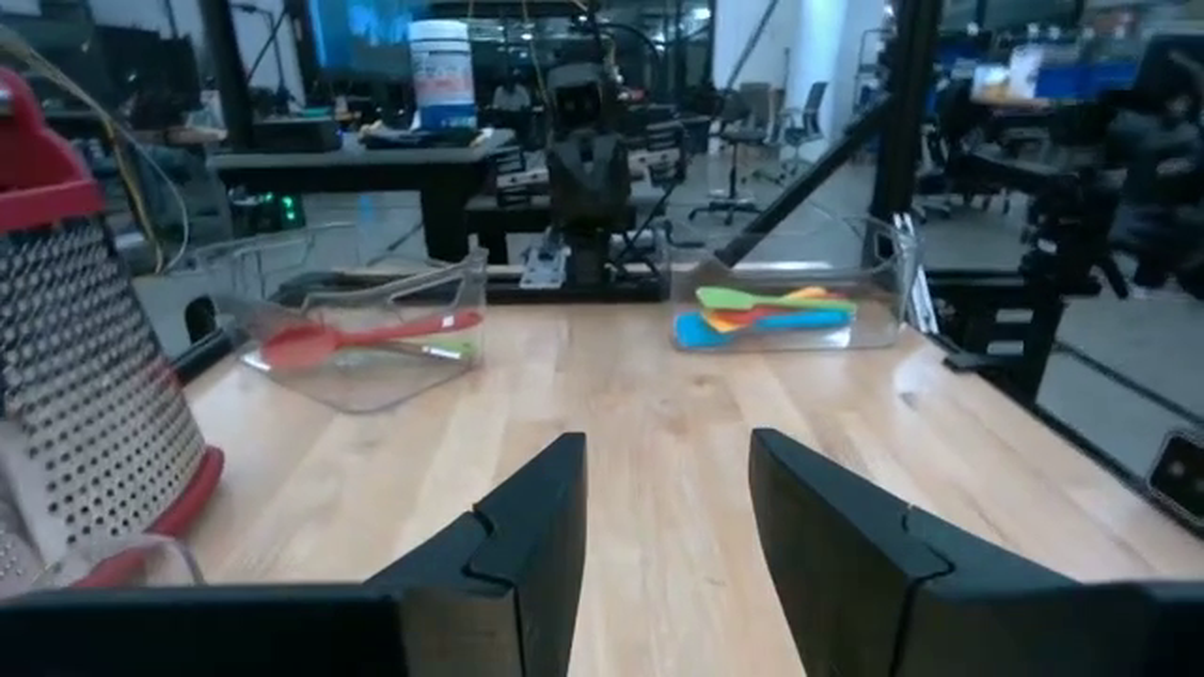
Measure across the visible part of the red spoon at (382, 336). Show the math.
Physical size: about 19.6 cm
Opposite edges: (261, 352), (472, 325)
Size in pixels = sqrt((472 - 261)^2 + (352 - 325)^2) = 213 px
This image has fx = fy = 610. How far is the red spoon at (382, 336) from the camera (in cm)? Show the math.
Depth = focal length * physical size / size in pixels = 610 * 19.6 / 213 = 56.1 cm
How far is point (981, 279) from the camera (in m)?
0.756
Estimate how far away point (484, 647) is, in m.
0.050
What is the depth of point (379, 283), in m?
0.774
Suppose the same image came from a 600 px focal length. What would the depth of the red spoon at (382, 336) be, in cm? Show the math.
Depth = focal length * physical size / size in pixels = 600 * 19.6 / 213 = 55.2 cm
